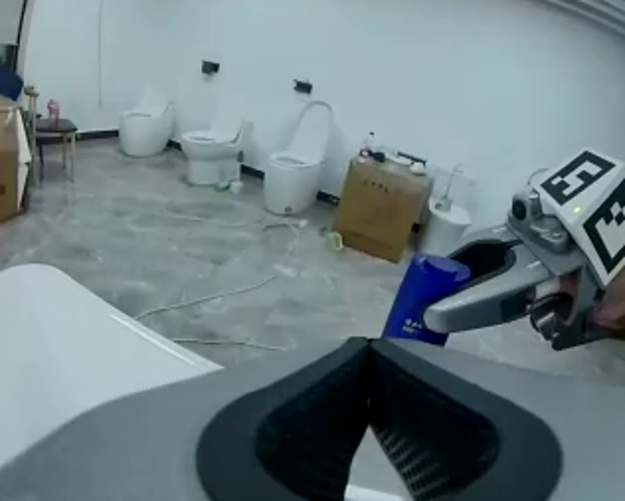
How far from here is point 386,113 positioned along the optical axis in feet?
8.339

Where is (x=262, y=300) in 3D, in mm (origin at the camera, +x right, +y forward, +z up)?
(-261, 1575, -258)

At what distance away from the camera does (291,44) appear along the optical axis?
100.31 inches

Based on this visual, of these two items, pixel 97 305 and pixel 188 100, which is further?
pixel 188 100

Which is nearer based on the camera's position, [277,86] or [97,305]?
[97,305]

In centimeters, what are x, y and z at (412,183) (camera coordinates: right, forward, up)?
(70.6, 199.0, 46.9)

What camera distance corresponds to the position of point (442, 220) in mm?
2205

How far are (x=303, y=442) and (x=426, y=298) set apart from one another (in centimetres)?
16.4

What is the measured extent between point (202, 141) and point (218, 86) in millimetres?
943

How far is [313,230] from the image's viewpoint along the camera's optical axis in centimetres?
243.9

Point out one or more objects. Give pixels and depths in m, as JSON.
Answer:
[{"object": "bottle", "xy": [422, 301], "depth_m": 0.228}]

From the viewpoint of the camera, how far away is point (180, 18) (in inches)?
109.36

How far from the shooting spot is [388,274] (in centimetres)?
209.3

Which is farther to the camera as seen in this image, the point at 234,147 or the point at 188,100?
the point at 188,100

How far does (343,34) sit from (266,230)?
1988 mm

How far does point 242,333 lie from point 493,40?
118.33 inches

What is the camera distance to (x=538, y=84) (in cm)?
196.4

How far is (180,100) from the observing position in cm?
316.6
